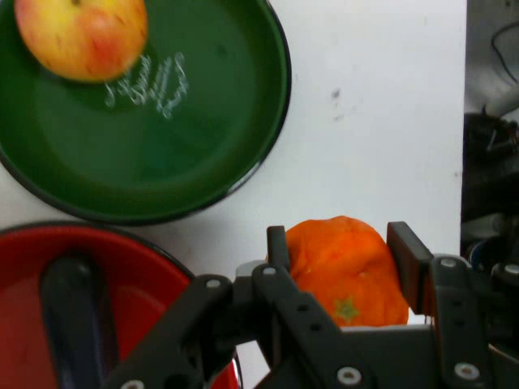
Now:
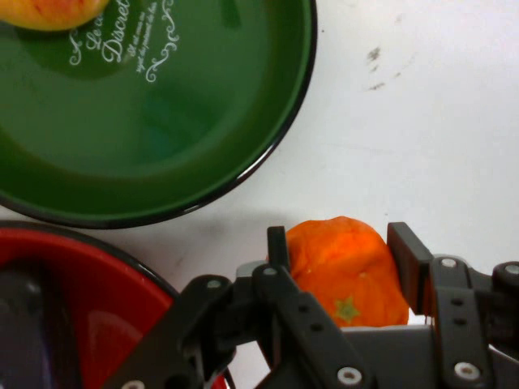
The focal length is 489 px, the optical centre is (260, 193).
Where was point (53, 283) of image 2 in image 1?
[97, 267]
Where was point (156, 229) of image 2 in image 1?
[171, 228]
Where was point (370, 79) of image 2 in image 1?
[333, 113]
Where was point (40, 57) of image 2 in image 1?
[82, 99]
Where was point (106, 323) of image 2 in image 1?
[135, 298]
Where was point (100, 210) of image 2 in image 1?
[132, 212]
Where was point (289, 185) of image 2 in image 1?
[273, 194]
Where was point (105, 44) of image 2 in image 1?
[132, 88]
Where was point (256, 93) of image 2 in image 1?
[247, 124]
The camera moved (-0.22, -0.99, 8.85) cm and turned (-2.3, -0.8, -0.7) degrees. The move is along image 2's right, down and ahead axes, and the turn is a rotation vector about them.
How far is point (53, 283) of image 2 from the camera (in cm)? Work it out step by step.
Same point in image 1: (97, 267)
Lens distortion: small
With the camera's turn undone = (97, 267) rotated by (2.3, 0.8, 0.7) degrees = (105, 245)
Disparity in x = 105 - 53 = 52 px
Pixels from centre = 105 - 260 = -155 px
Depth = (focal length * move right - pixels from centre * move ahead) / disparity = (489 * (-0.22) - (-155) * 8.85) / 52 = (-107.58 - (-1371.75)) / 52 = 1264.17 / 52 = 24.3 cm
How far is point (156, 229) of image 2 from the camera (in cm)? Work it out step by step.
Same point in image 1: (171, 228)
Lens distortion: small
With the camera's turn undone = (171, 228) rotated by (2.3, 0.8, 0.7) degrees = (178, 207)
Disparity in x = 178 - 156 = 22 px
Pixels from centre = 178 - 260 = -82 px
Depth = (focal length * move right - pixels from centre * move ahead) / disparity = (489 * (-0.22) - (-82) * 8.85) / 22 = (-107.58 - (-725.7)) / 22 = 618.12 / 22 = 28.1 cm
